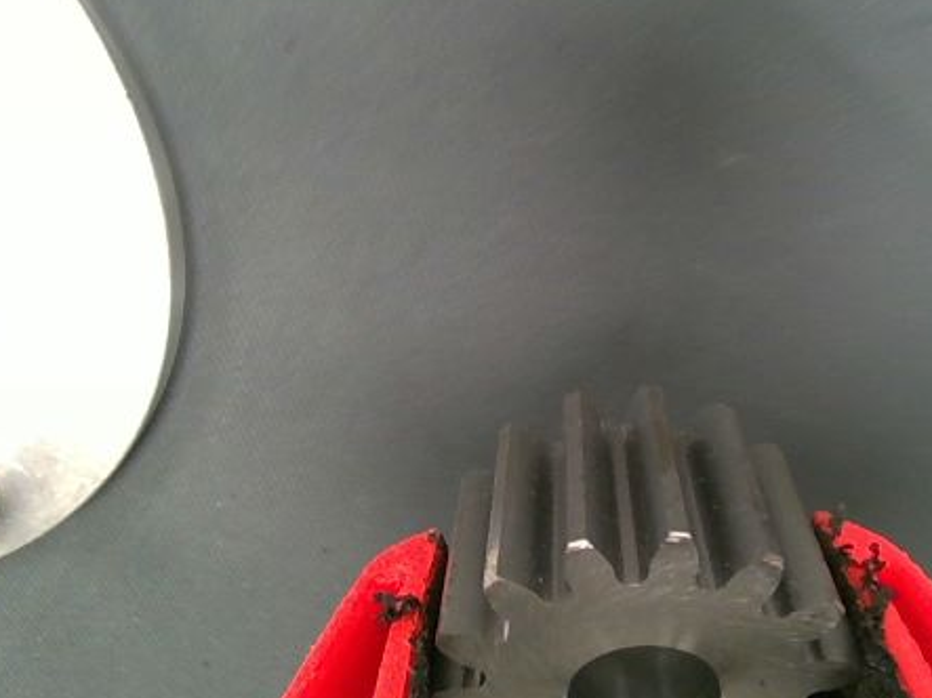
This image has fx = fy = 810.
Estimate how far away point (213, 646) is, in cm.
17.3
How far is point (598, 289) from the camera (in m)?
0.146
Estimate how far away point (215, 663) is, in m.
0.175
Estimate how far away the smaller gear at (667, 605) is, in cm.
7.5
